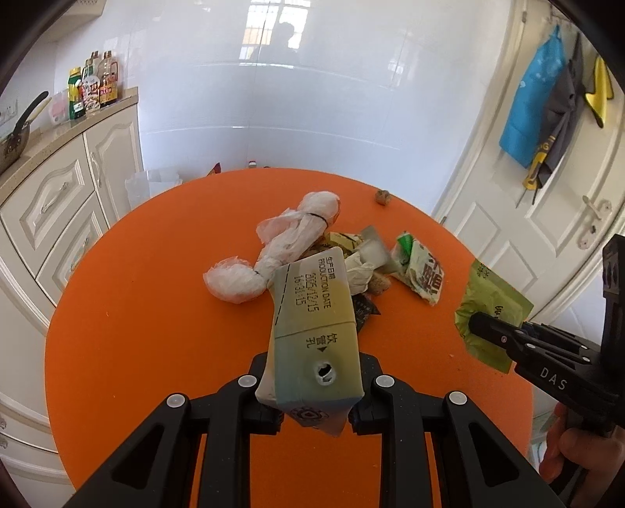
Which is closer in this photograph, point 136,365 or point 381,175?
point 136,365

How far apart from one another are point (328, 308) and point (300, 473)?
14.0 centimetres

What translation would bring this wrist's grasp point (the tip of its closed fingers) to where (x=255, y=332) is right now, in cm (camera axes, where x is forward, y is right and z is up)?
(6.3, -4.8, -1.8)

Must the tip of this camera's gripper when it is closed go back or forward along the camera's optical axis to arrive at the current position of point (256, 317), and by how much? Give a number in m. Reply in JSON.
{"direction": "forward", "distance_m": 0.073}

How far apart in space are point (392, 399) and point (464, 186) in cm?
133.0

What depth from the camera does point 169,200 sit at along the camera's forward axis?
28.5 cm

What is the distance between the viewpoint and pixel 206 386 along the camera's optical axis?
155mm

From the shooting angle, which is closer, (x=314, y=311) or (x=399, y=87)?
(x=314, y=311)

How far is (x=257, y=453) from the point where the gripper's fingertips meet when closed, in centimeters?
10.1

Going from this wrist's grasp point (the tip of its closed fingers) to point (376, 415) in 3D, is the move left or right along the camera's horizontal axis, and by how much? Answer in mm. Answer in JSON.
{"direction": "right", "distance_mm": 19}

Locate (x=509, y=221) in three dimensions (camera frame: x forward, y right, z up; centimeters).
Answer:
(81.9, 85.6, 20.5)

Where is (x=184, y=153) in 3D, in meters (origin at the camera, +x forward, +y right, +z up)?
(0.803, -0.515, 0.454)

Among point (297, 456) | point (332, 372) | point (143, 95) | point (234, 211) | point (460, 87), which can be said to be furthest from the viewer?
point (460, 87)

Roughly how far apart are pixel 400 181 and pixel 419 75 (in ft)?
1.819

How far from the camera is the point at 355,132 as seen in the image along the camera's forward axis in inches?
35.58

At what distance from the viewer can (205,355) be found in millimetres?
170

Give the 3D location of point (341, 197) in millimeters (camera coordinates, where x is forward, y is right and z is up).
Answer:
(354, 39, 105)

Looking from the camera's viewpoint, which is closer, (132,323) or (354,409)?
(354,409)

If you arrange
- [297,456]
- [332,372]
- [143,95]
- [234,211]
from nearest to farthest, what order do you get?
1. [332,372]
2. [297,456]
3. [234,211]
4. [143,95]

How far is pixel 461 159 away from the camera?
1037 millimetres

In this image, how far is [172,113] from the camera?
661 mm

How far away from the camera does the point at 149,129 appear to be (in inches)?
26.39

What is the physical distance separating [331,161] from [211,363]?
3.264 ft

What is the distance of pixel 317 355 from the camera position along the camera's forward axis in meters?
0.069

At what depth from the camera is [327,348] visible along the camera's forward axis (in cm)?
6.9

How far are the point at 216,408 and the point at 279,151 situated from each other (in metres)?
0.998

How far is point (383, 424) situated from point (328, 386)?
0.024 m
